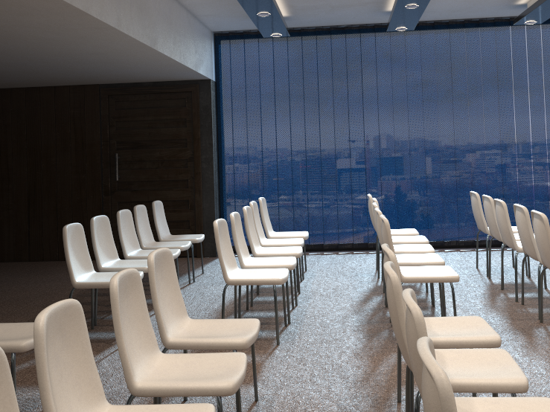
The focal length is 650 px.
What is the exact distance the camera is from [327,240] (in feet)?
30.0

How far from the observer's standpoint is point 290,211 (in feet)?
30.2

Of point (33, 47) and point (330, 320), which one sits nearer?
point (330, 320)

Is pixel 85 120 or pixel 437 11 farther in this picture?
pixel 85 120

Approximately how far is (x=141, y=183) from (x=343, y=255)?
2.98m

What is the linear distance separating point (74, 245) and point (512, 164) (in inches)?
238

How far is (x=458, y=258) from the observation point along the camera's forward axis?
826cm

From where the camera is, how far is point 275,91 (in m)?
9.05

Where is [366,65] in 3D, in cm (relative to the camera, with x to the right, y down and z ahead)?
(127, -196, 889)

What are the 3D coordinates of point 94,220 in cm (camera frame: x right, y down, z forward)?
(-156, 12, 577)

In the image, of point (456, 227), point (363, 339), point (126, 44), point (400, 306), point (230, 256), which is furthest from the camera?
point (456, 227)

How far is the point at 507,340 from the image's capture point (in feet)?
15.7

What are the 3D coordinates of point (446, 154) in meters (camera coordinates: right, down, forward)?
(2.35, -0.71, 8.89)

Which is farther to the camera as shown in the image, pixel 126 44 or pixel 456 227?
pixel 456 227

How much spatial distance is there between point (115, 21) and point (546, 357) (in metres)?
4.04

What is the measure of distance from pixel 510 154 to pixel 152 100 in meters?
5.00

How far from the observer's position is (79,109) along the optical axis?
914 cm

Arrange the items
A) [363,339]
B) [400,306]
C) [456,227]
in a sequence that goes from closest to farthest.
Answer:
[400,306] → [363,339] → [456,227]

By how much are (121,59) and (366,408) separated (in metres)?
4.66

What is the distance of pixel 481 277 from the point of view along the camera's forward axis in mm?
7011

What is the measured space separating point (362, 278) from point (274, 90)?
317 centimetres

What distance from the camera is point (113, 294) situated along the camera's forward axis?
110 inches

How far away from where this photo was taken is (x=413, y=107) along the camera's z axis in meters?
8.88
